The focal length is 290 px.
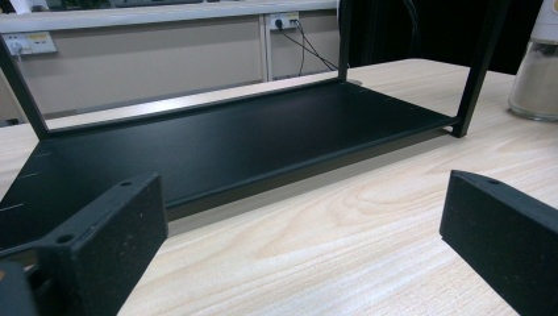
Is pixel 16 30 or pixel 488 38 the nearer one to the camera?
pixel 488 38

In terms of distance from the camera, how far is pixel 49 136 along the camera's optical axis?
0.29 metres

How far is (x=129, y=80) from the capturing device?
4.159ft

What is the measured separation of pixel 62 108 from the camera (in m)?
1.22

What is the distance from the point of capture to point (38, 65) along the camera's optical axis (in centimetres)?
113.3

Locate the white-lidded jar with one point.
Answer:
(536, 73)

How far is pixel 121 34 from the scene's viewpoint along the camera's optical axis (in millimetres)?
1187

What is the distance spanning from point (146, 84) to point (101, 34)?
0.25 metres

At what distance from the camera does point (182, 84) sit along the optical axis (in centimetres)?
135.7

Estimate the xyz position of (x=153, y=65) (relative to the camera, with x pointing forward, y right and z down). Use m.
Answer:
(1.276, -0.564, -0.419)

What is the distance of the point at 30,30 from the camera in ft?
3.54

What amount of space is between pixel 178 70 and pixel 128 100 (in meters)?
0.27

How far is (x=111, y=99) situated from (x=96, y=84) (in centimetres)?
7.9

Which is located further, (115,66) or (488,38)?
(115,66)

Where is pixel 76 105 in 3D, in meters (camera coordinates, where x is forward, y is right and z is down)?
(1.233, -0.879, -0.229)

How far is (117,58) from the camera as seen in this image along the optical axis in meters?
1.22

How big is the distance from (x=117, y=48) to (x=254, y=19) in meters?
0.62
